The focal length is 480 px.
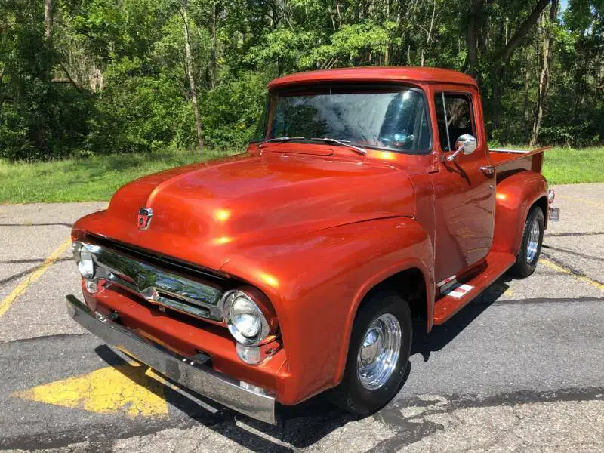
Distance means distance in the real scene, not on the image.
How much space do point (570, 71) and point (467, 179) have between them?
113 feet

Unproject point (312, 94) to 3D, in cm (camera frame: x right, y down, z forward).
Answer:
(8, -101, 370)

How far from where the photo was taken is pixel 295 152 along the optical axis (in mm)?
3666

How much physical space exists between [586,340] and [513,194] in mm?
1460

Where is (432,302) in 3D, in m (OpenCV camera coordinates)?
(0.84, 0.49, 3.11)

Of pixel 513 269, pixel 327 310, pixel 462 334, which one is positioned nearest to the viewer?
pixel 327 310

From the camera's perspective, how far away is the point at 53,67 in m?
21.4

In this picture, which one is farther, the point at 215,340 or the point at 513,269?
the point at 513,269

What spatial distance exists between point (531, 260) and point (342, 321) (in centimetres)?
386

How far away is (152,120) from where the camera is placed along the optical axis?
30281 millimetres

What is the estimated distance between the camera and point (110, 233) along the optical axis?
2850mm

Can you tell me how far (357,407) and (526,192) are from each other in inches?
120

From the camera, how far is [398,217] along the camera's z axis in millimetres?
3082

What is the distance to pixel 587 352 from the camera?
12.2 feet

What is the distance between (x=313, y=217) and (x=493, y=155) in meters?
3.69

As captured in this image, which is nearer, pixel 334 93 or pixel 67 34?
pixel 334 93

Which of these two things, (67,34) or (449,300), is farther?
(67,34)

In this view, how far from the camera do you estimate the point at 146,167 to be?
1392 cm

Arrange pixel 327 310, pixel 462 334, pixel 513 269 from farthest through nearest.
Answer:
pixel 513 269 → pixel 462 334 → pixel 327 310

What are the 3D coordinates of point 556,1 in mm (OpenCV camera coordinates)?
(12206, -10792, 23203)

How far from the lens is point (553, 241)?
22.3ft

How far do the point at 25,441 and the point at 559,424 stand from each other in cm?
308

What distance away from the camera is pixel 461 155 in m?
3.74
